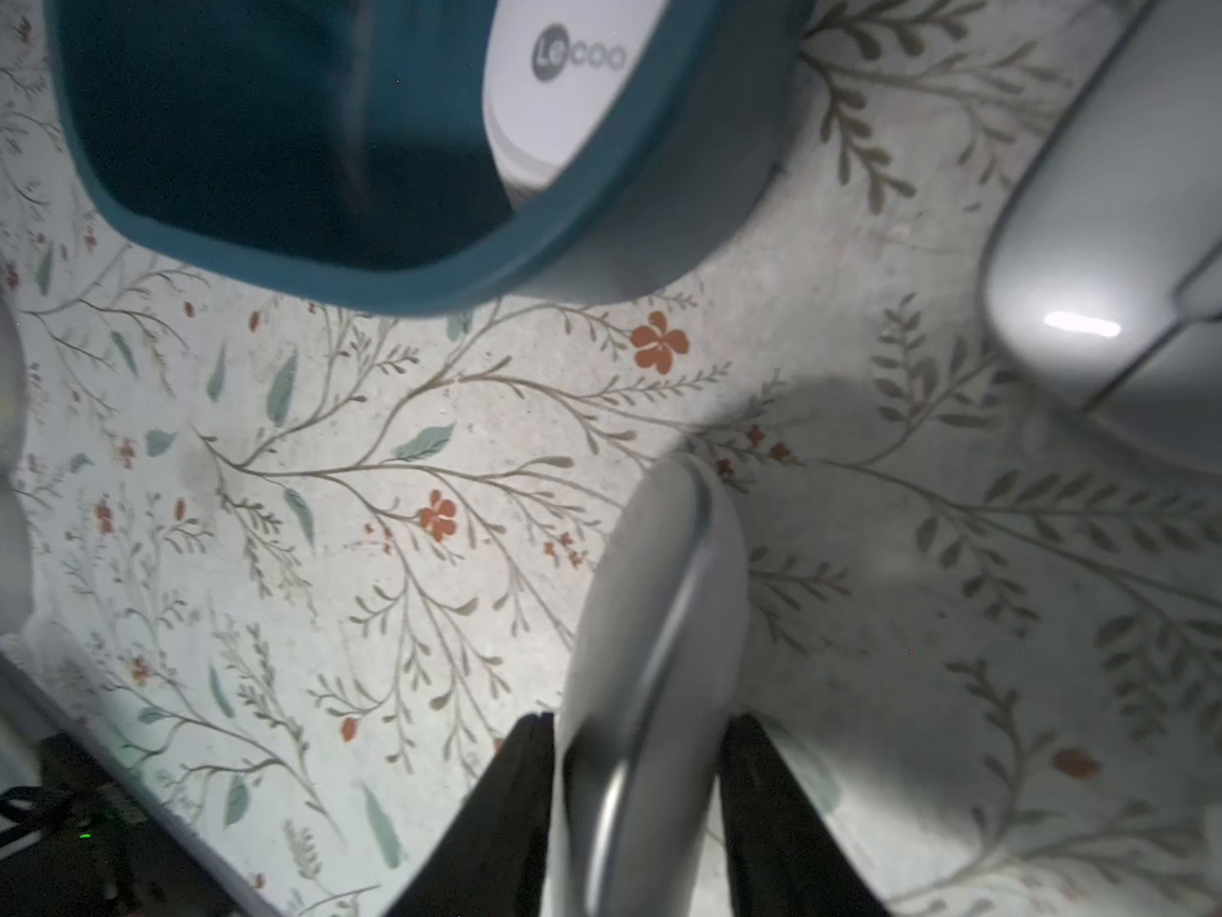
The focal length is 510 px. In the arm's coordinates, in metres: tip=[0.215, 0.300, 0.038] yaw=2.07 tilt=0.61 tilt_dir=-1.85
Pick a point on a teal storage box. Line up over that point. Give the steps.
Teal storage box: pixel (288, 119)
Where the gripper would land: (648, 744)
Gap right in the image ≈ -0.119 m
Gap up in the image ≈ 0.135 m
Image right, in the arm's axes = (cos(yaw), sin(yaw)) = (cos(2.07), sin(2.07)) = (-0.479, 0.878)
Image up, in the arm's axes = (-sin(yaw), cos(yaw)) = (-0.878, -0.479)
Move = gap right · image right + gap up · image up = -0.119 · (-0.479, 0.878) + 0.135 · (-0.878, -0.479) = (-0.062, -0.169) m
Goal = tip + move = (0.215, 0.300) + (-0.062, -0.169) = (0.153, 0.131) m
Length of the move = √((-0.062)² + (-0.169)²) = 0.180 m
Lined up before moving (within 0.02 m)? 0.180 ≥ 0.02, so no
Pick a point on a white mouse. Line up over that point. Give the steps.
White mouse: pixel (566, 71)
Where the gripper would land: (648, 744)
Gap right in the image ≈ -0.014 m
Gap up in the image ≈ 0.114 m
Image right, in the arm's axes = (cos(yaw), sin(yaw)) = (cos(2.07), sin(2.07)) = (-0.479, 0.878)
Image up, in the arm's axes = (-sin(yaw), cos(yaw)) = (-0.878, -0.479)
Move = gap right · image right + gap up · image up = -0.014 · (-0.479, 0.878) + 0.114 · (-0.878, -0.479) = (-0.093, -0.067) m
Goal = tip + move = (0.215, 0.300) + (-0.093, -0.067) = (0.122, 0.233) m
Length of the move = √((-0.093)² + (-0.067)²) = 0.115 m
Lined up before moving (within 0.02 m)? 0.115 ≥ 0.02, so no
